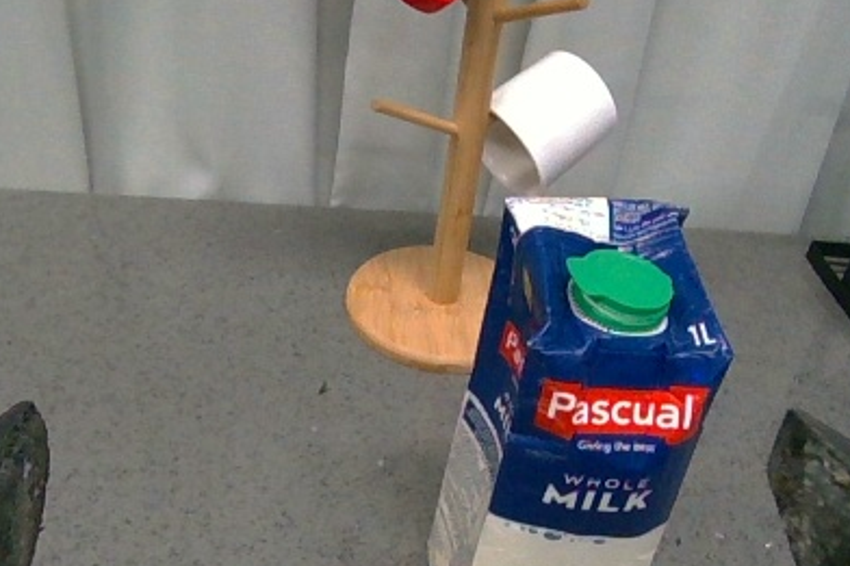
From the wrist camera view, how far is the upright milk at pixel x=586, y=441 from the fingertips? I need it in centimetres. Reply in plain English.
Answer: From the fingertips, the distance to the upright milk at pixel x=586, y=441 comes to 19.6 centimetres.
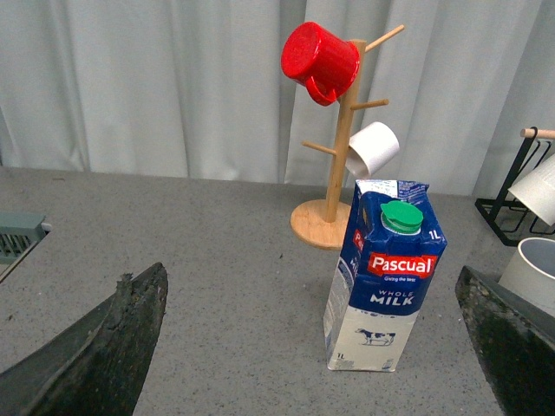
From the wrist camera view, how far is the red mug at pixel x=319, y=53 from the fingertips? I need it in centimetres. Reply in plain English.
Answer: From the fingertips, the distance to the red mug at pixel x=319, y=53 comes to 34.4 centimetres.
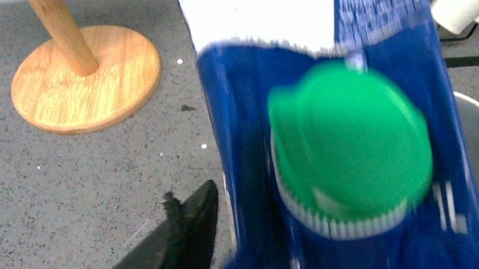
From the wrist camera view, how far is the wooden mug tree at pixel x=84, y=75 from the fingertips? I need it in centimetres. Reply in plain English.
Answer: From the fingertips, the distance to the wooden mug tree at pixel x=84, y=75 comes to 29.7 centimetres.
